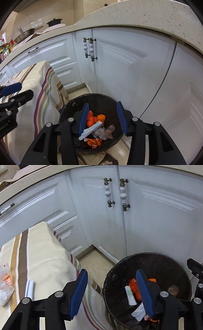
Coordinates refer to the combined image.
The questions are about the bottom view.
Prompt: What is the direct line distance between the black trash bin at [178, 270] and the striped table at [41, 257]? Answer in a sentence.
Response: distance from the black trash bin at [178, 270] to the striped table at [41, 257] is roughly 0.397 m

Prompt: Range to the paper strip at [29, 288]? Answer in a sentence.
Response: In this image, the depth of the paper strip at [29, 288] is roughly 0.166 m.

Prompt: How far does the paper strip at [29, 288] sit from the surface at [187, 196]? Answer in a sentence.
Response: A straight line from the surface at [187, 196] to the paper strip at [29, 288] would be 0.376 m long.

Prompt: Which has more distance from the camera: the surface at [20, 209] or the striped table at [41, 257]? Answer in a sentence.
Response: Between the striped table at [41, 257] and the surface at [20, 209], the one lying at greater depth is the surface at [20, 209].

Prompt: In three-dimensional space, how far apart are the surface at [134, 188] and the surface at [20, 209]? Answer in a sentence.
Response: Measured point to point, the surface at [134, 188] and the surface at [20, 209] are 0.578 m apart.

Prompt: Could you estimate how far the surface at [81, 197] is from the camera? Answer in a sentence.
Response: The camera sees the surface at [81, 197] at a depth of 0.635 m.

